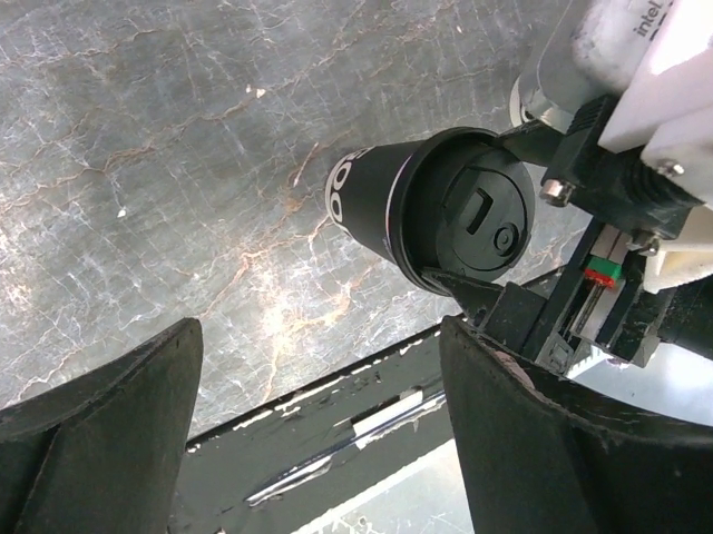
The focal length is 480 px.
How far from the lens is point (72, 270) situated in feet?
0.86

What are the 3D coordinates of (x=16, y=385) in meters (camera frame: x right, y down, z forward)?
(-0.195, 0.068, 0.261)

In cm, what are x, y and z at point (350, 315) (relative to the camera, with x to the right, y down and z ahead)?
(-0.5, 3.7, 36.8)

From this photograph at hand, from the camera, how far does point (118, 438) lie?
0.278 ft

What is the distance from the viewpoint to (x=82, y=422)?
0.07m

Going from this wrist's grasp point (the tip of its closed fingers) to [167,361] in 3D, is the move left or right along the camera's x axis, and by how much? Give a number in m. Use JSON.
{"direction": "left", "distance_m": 0.033}

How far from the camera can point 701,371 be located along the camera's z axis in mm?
679

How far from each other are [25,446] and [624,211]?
0.347 ft

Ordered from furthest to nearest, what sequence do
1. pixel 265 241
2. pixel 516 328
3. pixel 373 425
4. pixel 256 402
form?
1. pixel 373 425
2. pixel 256 402
3. pixel 265 241
4. pixel 516 328

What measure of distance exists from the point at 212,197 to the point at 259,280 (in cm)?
6.4

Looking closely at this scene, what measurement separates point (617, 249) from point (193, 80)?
242 mm

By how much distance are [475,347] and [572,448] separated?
47 millimetres

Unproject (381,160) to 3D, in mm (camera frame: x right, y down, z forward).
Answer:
(13, -59, 268)

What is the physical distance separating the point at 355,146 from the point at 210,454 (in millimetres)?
240

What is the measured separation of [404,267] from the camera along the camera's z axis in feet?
0.81

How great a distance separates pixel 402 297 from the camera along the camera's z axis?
389 millimetres

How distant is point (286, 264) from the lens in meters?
0.33

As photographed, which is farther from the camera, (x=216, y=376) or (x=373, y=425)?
(x=373, y=425)

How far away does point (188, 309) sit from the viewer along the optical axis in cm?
30.3

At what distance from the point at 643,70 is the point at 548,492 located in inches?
2.74

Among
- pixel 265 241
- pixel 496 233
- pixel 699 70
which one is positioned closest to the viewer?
pixel 699 70

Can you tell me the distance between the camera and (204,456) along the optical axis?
13.03 inches

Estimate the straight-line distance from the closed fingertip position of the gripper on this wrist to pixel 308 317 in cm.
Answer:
20.3

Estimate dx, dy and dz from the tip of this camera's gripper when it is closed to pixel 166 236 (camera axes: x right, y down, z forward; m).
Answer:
(-0.104, -0.038, 0.137)

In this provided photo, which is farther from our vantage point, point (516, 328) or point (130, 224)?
point (130, 224)

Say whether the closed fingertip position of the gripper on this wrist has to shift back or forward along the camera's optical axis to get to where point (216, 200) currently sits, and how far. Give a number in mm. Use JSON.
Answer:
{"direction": "forward", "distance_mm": 147}

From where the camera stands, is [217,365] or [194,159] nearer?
[194,159]
